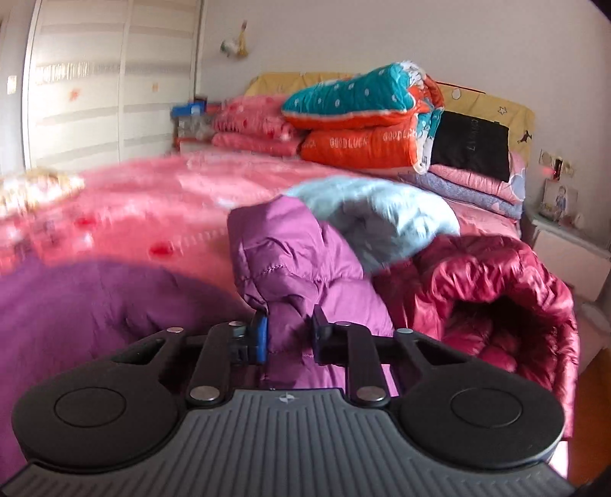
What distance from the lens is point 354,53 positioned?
134.7 cm

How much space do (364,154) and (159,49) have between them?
1.949 metres

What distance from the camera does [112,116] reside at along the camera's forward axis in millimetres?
1583

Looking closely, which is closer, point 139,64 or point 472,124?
point 472,124

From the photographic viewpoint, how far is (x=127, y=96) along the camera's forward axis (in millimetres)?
1608

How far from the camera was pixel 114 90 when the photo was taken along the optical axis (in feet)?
4.926

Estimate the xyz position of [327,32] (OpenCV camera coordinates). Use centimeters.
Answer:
(16.4, -136.3, 136.2)

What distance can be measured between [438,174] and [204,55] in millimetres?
2112

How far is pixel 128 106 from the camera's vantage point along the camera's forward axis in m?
1.662

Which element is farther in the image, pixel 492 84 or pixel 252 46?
pixel 252 46

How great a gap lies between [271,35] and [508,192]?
176.2 centimetres

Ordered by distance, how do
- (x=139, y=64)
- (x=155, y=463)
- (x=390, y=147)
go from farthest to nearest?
(x=139, y=64), (x=390, y=147), (x=155, y=463)

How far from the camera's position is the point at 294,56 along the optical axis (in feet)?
5.037

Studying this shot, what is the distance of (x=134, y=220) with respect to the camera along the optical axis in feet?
1.436

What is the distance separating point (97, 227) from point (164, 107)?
205.6 centimetres

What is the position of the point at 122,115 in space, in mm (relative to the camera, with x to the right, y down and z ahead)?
(-1354, -1045, 1650)

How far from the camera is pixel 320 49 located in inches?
56.43

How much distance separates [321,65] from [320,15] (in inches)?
15.06

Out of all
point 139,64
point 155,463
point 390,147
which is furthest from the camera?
point 139,64

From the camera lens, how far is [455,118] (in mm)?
965

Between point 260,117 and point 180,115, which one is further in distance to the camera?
point 180,115

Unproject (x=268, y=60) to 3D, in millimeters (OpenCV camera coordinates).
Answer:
(-227, -1333, 1635)

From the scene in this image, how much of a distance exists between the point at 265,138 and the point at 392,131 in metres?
0.611
